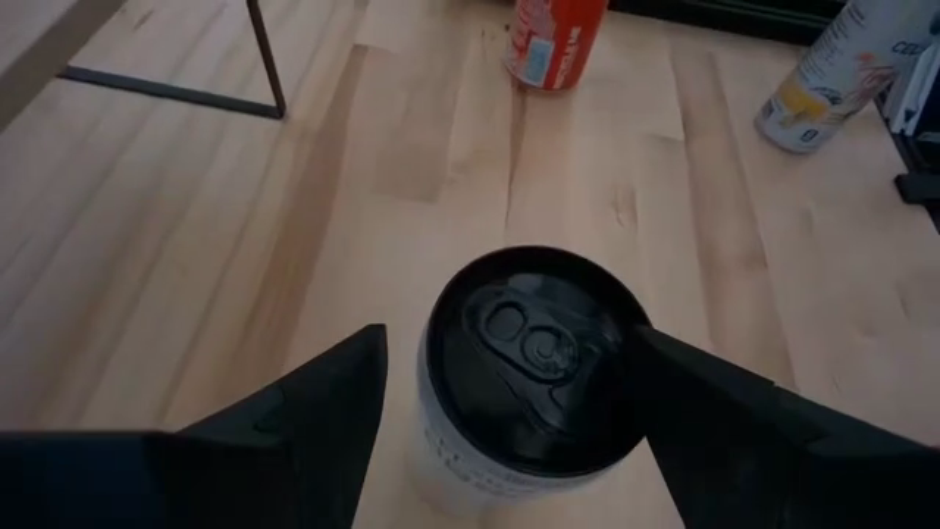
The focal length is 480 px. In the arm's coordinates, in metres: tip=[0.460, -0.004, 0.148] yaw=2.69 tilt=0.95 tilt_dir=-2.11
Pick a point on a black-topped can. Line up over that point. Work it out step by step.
Black-topped can: pixel (536, 366)
Where the gripper would land: (517, 352)
Error right in the picture ~ 0.004 m
Error up in the picture ~ -0.004 m
Picture right, in the arm's axes = (cos(yaw), sin(yaw)) = (cos(2.69), sin(2.69)) = (-0.900, 0.436)
Picture up, in the arm's axes = (-sin(yaw), cos(yaw)) = (-0.436, -0.900)
Move = error right * picture right + error up * picture up = 0.004 * (-0.900, 0.436) + (-0.004) * (-0.436, -0.900) = (-0.002, 0.005) m
Target = tip + move = (0.460, -0.004) + (-0.002, 0.005) = (0.458, 0.001) m
Length of the move = sqrt((-0.002)**2 + 0.005**2) = 0.005 m
Lined up already (within 0.02 m)? 0.005 < 0.02, so yes
